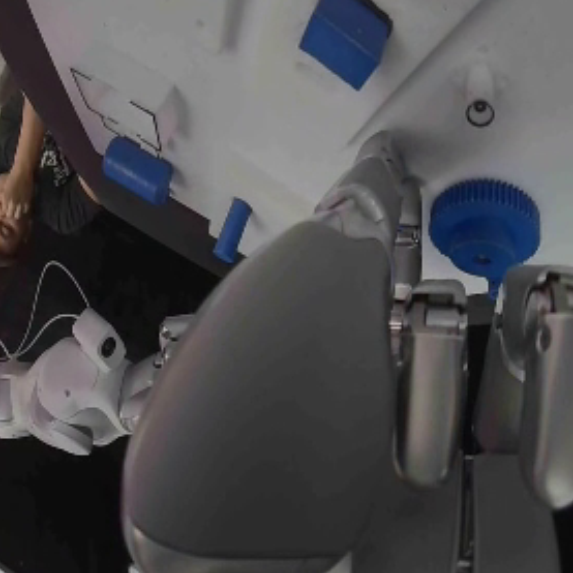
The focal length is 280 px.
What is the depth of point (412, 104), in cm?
10.1
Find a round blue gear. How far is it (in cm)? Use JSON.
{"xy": [478, 228], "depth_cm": 11.8}
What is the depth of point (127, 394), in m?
0.240
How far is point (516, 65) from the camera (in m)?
0.069
